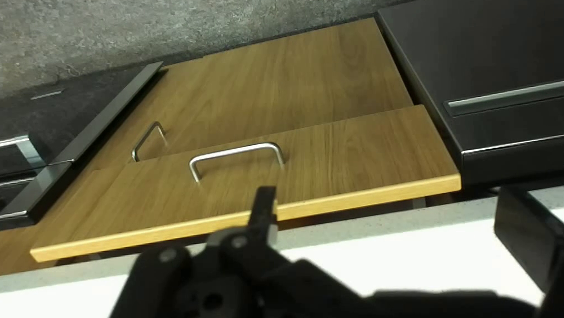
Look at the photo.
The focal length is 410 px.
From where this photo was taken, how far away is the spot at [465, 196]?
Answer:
From where the picture was taken, the spot at [465, 196] is about 40.1 centimetres away.
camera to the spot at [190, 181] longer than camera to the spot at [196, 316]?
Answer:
Yes.
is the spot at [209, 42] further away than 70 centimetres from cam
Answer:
Yes.
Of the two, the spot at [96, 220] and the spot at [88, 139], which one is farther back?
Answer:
Of the spot at [96, 220] and the spot at [88, 139], the one sitting further away is the spot at [88, 139].
